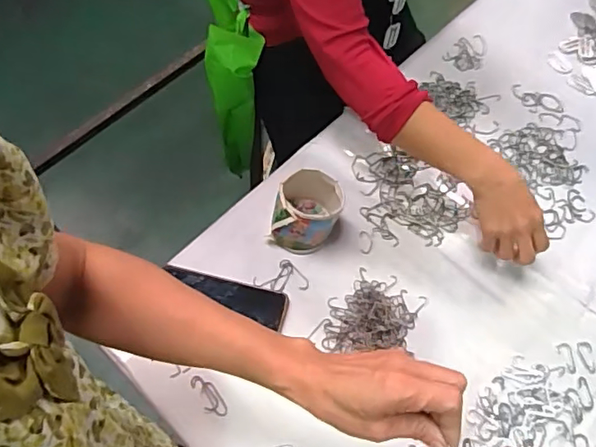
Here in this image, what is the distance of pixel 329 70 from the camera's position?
0.645 m

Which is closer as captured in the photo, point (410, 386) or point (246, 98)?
point (410, 386)

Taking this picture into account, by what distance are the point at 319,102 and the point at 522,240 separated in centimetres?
50.8

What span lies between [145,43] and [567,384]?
1958 millimetres

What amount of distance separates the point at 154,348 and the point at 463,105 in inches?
24.57

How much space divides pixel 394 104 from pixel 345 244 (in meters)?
0.195

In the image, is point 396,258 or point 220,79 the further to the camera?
point 220,79

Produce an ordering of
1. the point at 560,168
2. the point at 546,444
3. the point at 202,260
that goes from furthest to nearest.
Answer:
the point at 560,168, the point at 202,260, the point at 546,444

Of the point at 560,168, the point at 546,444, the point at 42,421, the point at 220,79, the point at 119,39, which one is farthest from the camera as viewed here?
the point at 119,39

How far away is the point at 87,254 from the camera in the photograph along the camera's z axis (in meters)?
0.418

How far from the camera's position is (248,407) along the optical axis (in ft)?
1.993

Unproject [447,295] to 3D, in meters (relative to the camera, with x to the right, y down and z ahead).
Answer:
(0.192, 0.092, 0.675)

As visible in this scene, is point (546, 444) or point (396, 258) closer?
point (546, 444)

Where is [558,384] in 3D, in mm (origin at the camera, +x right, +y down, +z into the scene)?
(306, 189, 617)

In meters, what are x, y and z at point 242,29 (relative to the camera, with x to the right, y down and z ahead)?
(-0.097, -0.340, 0.919)

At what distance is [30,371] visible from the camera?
0.904ft

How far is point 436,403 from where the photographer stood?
36.7 centimetres

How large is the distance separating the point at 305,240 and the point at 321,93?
419mm

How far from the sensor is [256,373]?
0.404m

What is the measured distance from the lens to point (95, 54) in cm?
206.7

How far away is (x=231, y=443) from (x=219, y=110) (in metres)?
0.619

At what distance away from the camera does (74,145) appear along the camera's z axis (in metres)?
1.374

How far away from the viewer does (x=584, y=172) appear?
30.30 inches
